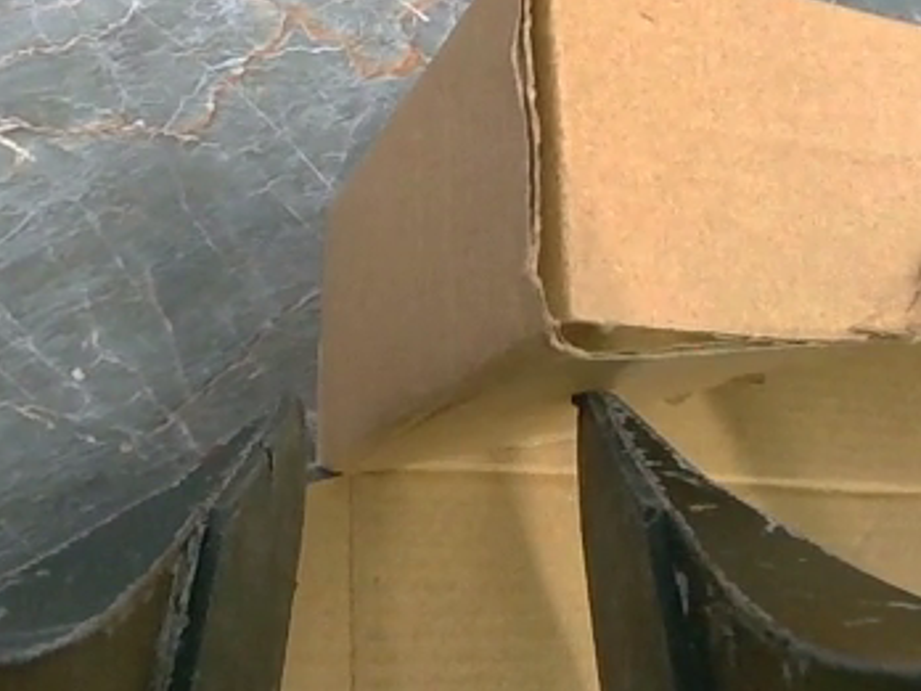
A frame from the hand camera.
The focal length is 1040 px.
Should you shift left or right to be lined up with the box seen at (x=678, y=189)?
Right.
How much approach distance remains between the fingertips and the box seen at (x=678, y=189)?
0.6 centimetres.
